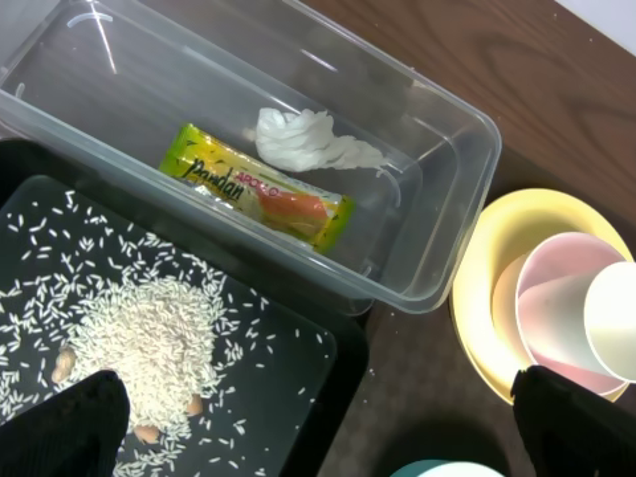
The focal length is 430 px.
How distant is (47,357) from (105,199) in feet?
0.35

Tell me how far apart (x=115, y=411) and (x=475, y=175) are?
23.2 cm

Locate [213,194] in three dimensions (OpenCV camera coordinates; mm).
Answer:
(-73, -31, 304)

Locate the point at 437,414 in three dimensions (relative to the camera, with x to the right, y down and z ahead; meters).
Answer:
(0.091, 0.133, 0.325)

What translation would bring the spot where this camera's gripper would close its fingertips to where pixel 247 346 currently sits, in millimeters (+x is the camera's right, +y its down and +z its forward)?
(-49, 42, 206)

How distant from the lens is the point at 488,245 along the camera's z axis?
355 millimetres

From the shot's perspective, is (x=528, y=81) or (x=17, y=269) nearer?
(x=17, y=269)

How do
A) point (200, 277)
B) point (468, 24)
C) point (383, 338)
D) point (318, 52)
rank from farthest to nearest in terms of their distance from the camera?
point (468, 24), point (383, 338), point (200, 277), point (318, 52)

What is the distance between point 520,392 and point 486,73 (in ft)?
1.24

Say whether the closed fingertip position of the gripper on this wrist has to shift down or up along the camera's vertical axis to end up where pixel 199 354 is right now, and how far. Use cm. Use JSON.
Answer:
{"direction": "down", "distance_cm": 4.5}

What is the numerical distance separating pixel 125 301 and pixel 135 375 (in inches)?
1.93

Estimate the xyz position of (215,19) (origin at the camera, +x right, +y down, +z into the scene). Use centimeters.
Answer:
(-7.2, -15.5, 30.2)

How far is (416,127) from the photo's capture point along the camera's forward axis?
29.5 cm

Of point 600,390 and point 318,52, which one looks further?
point 600,390

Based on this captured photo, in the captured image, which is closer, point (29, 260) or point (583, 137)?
point (29, 260)

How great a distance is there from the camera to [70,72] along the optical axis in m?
0.31

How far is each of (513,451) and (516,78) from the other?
32.9cm

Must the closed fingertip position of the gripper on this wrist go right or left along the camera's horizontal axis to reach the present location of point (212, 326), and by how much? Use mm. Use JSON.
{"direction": "left", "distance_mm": 72}

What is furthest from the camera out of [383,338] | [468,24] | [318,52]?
[468,24]

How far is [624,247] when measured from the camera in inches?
14.71

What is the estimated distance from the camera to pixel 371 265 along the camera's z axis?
0.33 meters

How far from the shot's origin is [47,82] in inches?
11.92

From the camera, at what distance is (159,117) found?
1.042 feet

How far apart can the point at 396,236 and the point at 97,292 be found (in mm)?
217

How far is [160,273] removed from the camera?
0.971 feet

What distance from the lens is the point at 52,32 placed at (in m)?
0.31

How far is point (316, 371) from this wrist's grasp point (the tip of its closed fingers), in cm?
22.3
